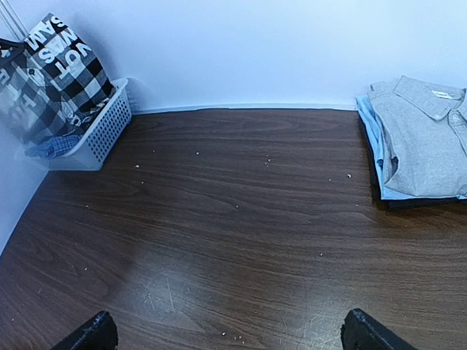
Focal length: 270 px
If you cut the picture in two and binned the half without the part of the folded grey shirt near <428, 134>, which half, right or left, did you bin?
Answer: left
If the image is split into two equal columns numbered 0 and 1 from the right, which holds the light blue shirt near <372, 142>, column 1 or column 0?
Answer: column 0
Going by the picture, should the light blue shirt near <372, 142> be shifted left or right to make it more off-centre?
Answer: right
